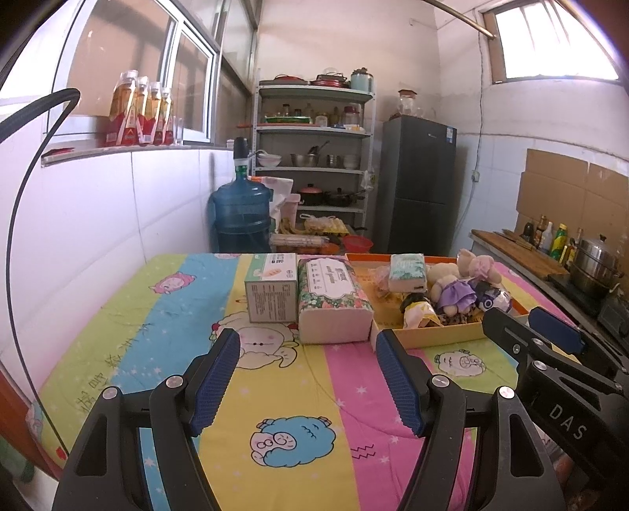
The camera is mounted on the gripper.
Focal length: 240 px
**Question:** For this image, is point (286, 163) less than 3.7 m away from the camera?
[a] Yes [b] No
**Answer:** a

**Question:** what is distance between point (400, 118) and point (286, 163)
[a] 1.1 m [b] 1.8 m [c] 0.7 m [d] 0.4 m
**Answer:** a

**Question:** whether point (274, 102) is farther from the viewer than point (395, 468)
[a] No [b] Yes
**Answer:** b

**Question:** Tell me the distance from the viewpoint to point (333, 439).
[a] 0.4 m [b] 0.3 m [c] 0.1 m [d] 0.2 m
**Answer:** d

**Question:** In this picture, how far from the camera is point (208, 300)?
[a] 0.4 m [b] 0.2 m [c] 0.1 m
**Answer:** a

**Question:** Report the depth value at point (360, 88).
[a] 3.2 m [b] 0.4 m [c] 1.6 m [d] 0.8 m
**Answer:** c

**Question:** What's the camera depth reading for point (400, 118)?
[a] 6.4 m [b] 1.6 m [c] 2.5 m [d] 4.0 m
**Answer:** b

